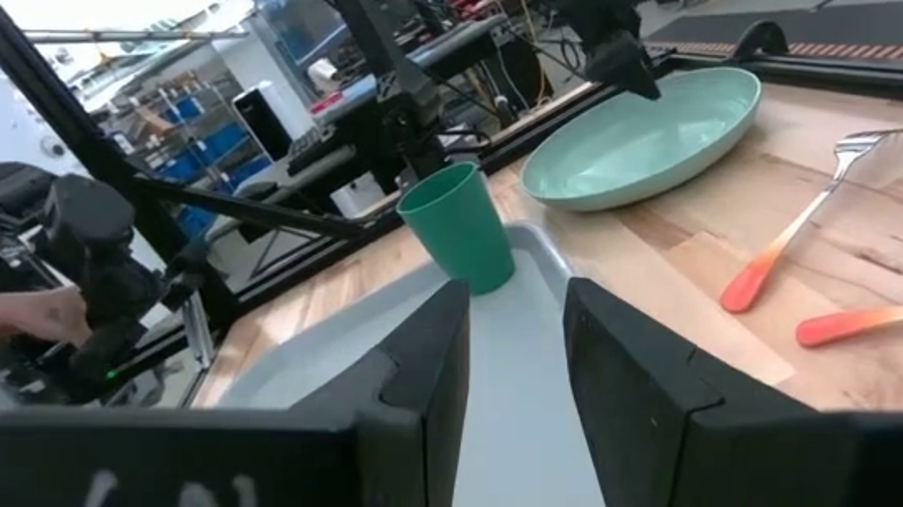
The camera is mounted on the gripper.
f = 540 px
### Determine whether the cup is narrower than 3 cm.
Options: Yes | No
No

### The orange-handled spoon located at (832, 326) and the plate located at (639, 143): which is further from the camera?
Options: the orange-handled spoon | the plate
the plate

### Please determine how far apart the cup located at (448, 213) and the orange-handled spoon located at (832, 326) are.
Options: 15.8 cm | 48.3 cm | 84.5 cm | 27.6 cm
27.6 cm

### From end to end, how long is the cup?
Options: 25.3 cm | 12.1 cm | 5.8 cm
12.1 cm

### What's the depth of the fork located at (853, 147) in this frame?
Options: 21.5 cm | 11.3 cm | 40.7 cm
40.7 cm

